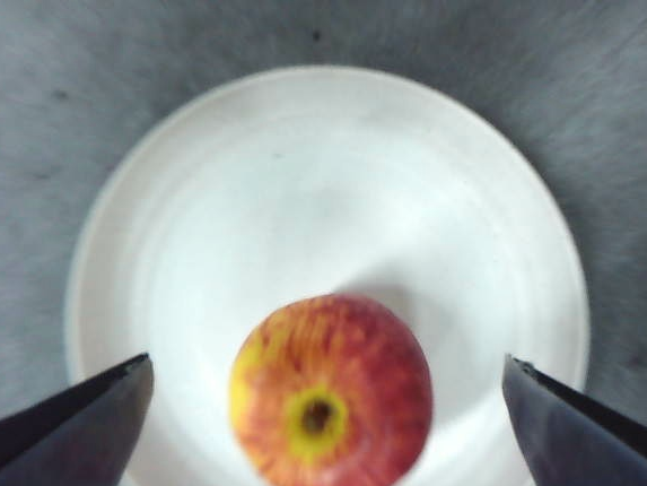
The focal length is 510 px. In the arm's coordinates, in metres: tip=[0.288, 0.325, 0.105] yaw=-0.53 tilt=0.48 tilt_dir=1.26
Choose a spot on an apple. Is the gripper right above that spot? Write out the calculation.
Apple: pixel (332, 396)
Going straight down, the gripper lands at: (347, 361)
Offset right in the picture ~ -0.005 m
Offset up in the picture ~ -0.011 m
Picture right, in the arm's axes = (cos(yaw), sin(yaw)) = (cos(-0.53), sin(-0.53)) = (0.863, -0.506)
Picture up, in the arm's axes = (-sin(yaw), cos(yaw)) = (0.506, 0.863)
Move = offset right * picture right + offset up * picture up = -0.005 * (0.863, -0.506) + (-0.011) * (0.506, 0.863) = (-0.010, -0.007) m
Target = tip + move = (0.288, 0.325) + (-0.010, -0.007) = (0.278, 0.318) m
Length of the move = sqrt((-0.010)**2 + (-0.007)**2) = 0.012 m
Lined up (within 0.02 m)? 0.012 < 0.02, so yes
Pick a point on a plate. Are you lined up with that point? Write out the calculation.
Plate: pixel (307, 170)
Going straight down, the gripper lands at: (347, 361)
Offset right in the picture ~ -0.023 m
Offset up in the picture ~ 0.076 m
Picture right, in the arm's axes = (cos(yaw), sin(yaw)) = (cos(-0.53), sin(-0.53)) = (0.863, -0.506)
Picture up, in the arm's axes = (-sin(yaw), cos(yaw)) = (0.506, 0.863)
Move = offset right * picture right + offset up * picture up = -0.023 * (0.863, -0.506) + 0.076 * (0.506, 0.863) = (0.019, 0.077) m
Target = tip + move = (0.288, 0.325) + (0.019, 0.077) = (0.307, 0.402) m
Length of the move = sqrt(0.019**2 + 0.077**2) = 0.079 m
Lined up (within 0.02 m)? 0.079 >= 0.02, so no
